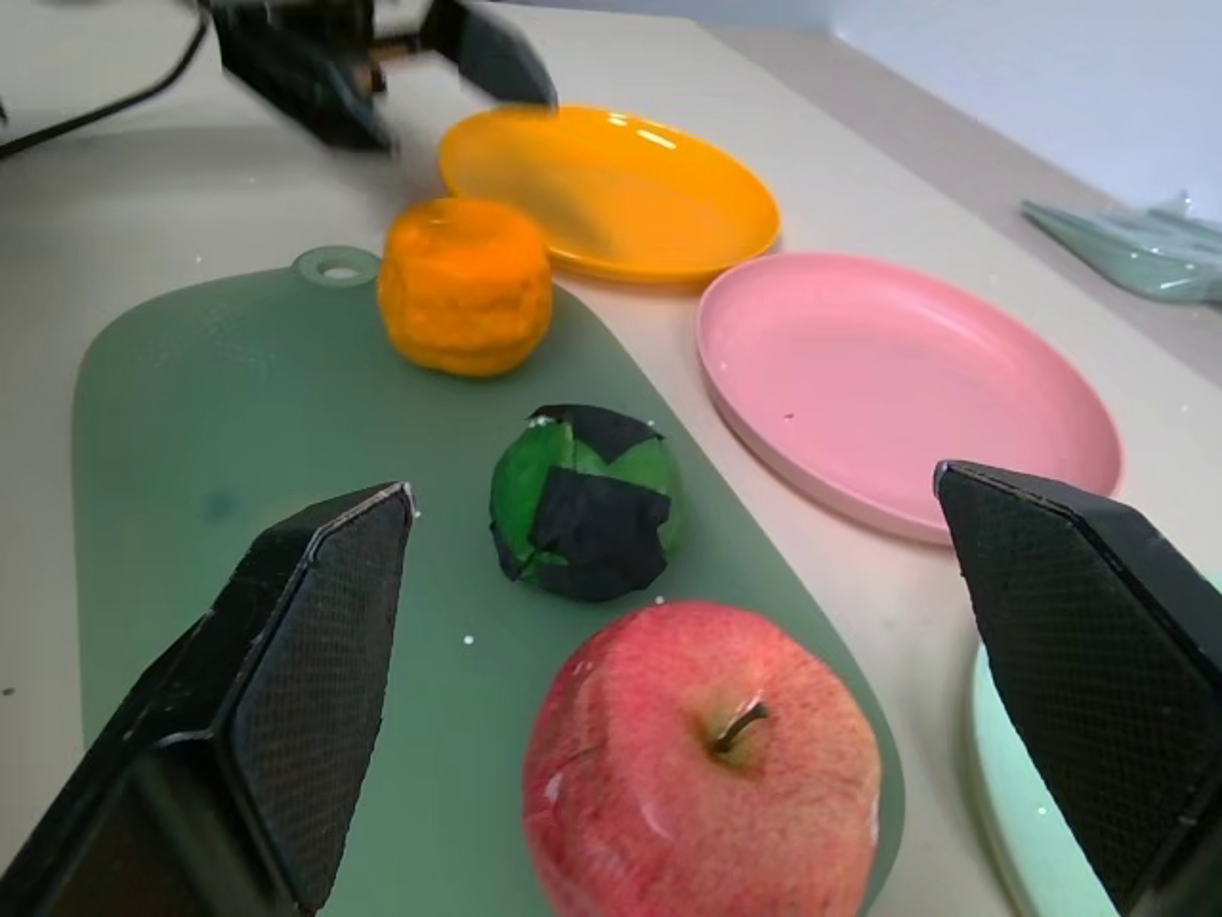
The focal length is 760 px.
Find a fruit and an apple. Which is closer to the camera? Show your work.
Fruit: pixel (464, 285), depth ~ 27.3 cm
Apple: pixel (701, 774), depth ~ 14.5 cm
Compare the depths: 14.5 < 27.3
Closer to the camera: apple
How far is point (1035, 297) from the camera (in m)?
0.473
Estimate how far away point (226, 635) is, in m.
0.063
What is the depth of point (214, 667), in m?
0.060
